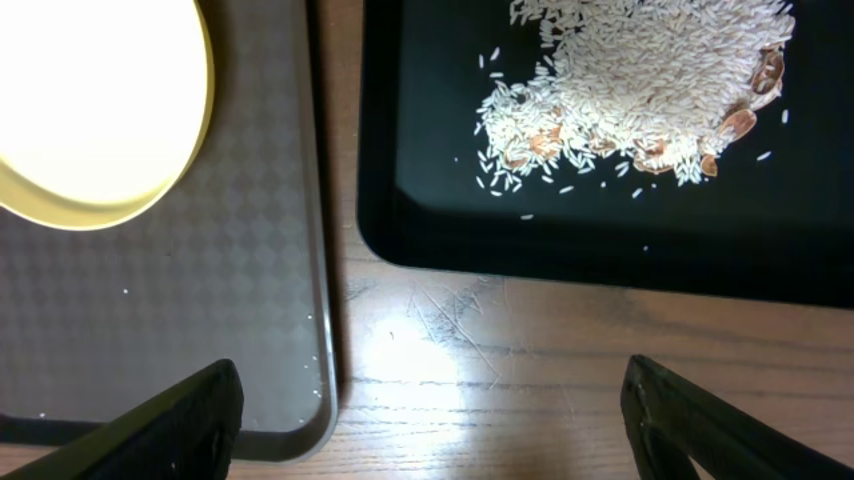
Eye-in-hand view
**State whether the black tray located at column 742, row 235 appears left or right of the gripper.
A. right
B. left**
A

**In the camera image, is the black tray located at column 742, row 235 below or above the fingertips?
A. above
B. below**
A

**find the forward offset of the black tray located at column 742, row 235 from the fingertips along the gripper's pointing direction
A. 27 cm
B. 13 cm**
B

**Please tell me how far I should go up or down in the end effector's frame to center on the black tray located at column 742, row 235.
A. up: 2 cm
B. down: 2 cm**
B

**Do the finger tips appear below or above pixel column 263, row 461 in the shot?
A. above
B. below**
A

